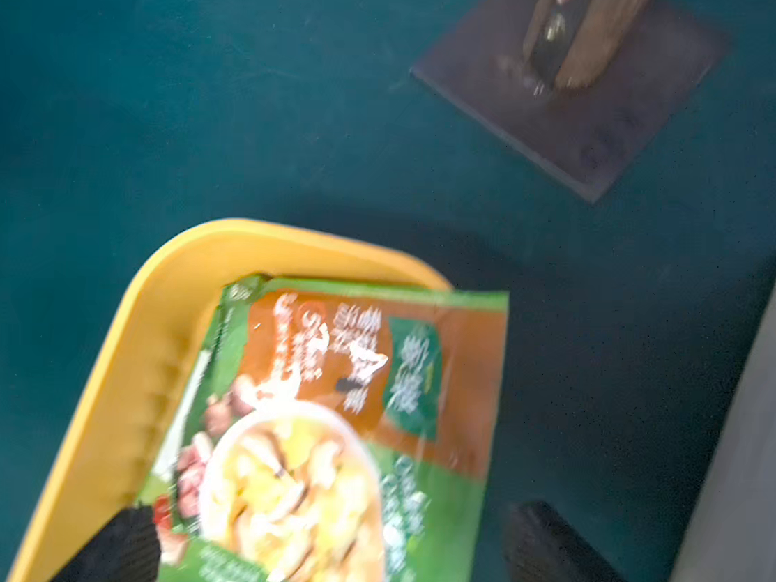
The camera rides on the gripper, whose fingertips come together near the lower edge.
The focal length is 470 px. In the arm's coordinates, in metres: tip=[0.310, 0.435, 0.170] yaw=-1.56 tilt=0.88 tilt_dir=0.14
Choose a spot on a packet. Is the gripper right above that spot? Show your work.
Packet: pixel (315, 491)
Going straight down, the gripper lands at: (361, 514)
Gap right in the image ≈ -0.020 m
Gap up in the image ≈ 0.008 m
Image right, in the arm's axes = (cos(yaw), sin(yaw)) = (cos(-1.56), sin(-1.56)) = (0.011, -1.000)
Image up, in the arm's axes = (-sin(yaw), cos(yaw)) = (1.000, 0.011)
Move = gap right × image right + gap up × image up = -0.020 × (0.011, -1.000) + 0.008 × (1.000, 0.011) = (0.008, 0.020) m
Goal = tip + move = (0.310, 0.435) + (0.008, 0.020) = (0.318, 0.455) m
Distance to move = √(0.008² + 0.020²) = 0.022 m
Lined up (within 0.02 m)? 0.022 ≥ 0.02, so no
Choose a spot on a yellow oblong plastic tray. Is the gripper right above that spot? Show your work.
Yellow oblong plastic tray: pixel (148, 354)
Going straight down, the gripper lands at: (361, 514)
Gap right in the image ≈ -0.109 m
Gap up in the image ≈ 0.068 m
Image right, in the arm's axes = (cos(yaw), sin(yaw)) = (cos(-1.56), sin(-1.56)) = (0.011, -1.000)
Image up, in the arm's axes = (-sin(yaw), cos(yaw)) = (1.000, 0.011)
Move = gap right × image right + gap up × image up = -0.109 × (0.011, -1.000) + 0.068 × (1.000, 0.011) = (0.067, 0.110) m
Goal = tip + move = (0.310, 0.435) + (0.067, 0.110) = (0.377, 0.545) m
Distance to move = √(0.067² + 0.110²) = 0.129 m
Lined up (within 0.02 m)? 0.129 ≥ 0.02, so no
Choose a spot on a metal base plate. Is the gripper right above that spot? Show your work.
Metal base plate: pixel (580, 130)
Going straight down, the gripper lands at: (361, 514)
Gap right in the image ≈ 0.136 m
Gap up in the image ≈ 0.200 m
Image right, in the arm's axes = (cos(yaw), sin(yaw)) = (cos(-1.56), sin(-1.56)) = (0.011, -1.000)
Image up, in the arm's axes = (-sin(yaw), cos(yaw)) = (1.000, 0.011)
Move = gap right × image right + gap up × image up = 0.136 × (0.011, -1.000) + 0.200 × (1.000, 0.011) = (0.201, -0.134) m
Goal = tip + move = (0.310, 0.435) + (0.201, -0.134) = (0.511, 0.301) m
Distance to move = √(0.201² + (-0.134)²) = 0.242 m
Lined up (within 0.02 m)? 0.242 ≥ 0.02, so no
